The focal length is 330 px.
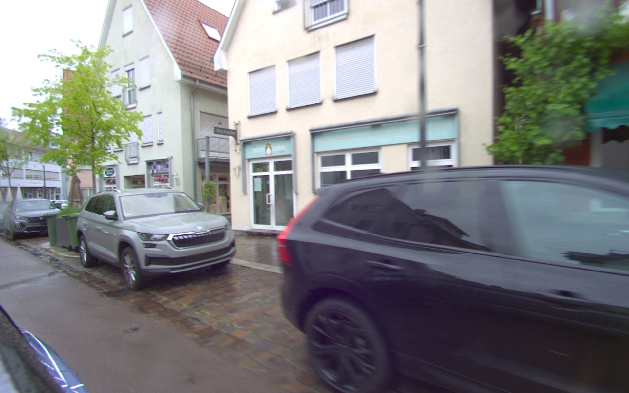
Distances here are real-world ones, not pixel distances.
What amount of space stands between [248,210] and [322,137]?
359 centimetres

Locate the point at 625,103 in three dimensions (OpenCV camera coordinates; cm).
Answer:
(450, -127, 465)

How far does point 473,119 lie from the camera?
702cm

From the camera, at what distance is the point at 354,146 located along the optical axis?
8.55 meters

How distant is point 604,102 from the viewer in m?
4.80

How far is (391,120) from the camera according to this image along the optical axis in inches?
310

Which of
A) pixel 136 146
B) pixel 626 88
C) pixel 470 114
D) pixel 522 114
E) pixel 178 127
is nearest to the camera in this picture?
pixel 626 88

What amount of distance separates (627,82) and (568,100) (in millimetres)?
835

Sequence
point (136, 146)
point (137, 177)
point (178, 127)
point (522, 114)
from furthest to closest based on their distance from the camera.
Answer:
point (137, 177) > point (136, 146) > point (178, 127) > point (522, 114)

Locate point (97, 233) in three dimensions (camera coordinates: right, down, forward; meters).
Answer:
(-3.97, 0.70, 6.12)

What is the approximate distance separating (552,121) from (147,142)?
1596cm

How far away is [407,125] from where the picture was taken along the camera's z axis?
307 inches

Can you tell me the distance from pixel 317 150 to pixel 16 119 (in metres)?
7.83

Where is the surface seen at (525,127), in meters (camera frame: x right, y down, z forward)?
(3.86, -1.18, 5.84)

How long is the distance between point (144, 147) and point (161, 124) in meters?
1.59

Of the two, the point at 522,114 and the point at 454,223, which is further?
the point at 522,114

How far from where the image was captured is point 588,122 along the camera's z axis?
199 inches

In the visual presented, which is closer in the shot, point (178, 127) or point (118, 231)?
point (118, 231)

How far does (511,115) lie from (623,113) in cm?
153

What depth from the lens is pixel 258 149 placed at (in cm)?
1047

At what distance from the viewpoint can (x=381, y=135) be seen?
322 inches

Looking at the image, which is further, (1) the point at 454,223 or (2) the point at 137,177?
(2) the point at 137,177

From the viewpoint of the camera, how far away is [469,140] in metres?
7.16
